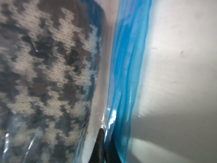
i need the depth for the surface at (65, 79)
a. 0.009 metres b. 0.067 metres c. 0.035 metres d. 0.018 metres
b
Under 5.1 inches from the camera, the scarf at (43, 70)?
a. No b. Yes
b
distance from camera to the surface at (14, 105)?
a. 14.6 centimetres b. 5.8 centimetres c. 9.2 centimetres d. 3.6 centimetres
b
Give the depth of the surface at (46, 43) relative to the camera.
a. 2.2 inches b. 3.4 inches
a
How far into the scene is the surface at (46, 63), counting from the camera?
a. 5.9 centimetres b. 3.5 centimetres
a
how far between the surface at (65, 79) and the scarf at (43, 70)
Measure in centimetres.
1.5 centimetres
